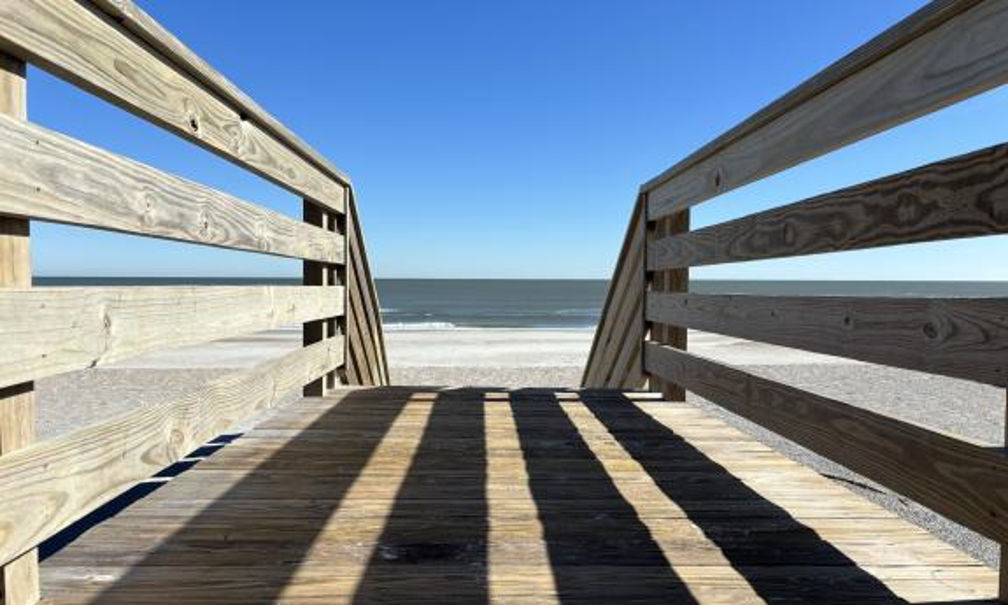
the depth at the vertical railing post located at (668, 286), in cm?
334.7cm

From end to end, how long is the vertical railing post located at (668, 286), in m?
1.000m

